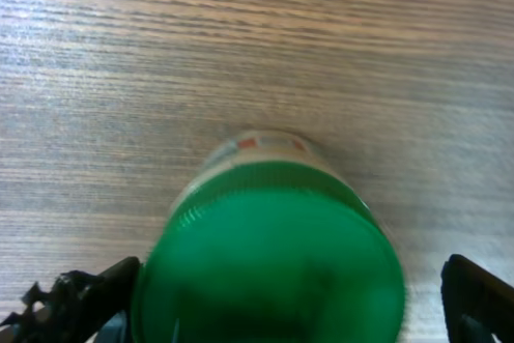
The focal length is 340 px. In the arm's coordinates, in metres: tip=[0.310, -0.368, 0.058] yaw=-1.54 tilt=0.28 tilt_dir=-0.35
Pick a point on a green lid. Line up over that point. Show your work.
Green lid: pixel (270, 269)
Spot straight below the gripper: (292, 276)
Error right in the picture ≈ -0.007 m
Error up in the picture ≈ 0.013 m
Picture right, in the arm's axes = (cos(yaw), sin(yaw)) = (cos(-1.54), sin(-1.54)) = (0.031, -1.000)
Picture up, in the arm's axes = (-sin(yaw), cos(yaw)) = (1.000, 0.031)
Move = error right × picture right + error up × picture up = -0.007 × (0.031, -1.000) + 0.013 × (1.000, 0.031) = (0.013, 0.007) m
Target = tip + move = (0.310, -0.368) + (0.013, 0.007) = (0.323, -0.361) m
Length of the move = √(0.013² + 0.007²) = 0.015 m
Lined up to begin with (within 0.02 m)? 0.015 < 0.02, so yes
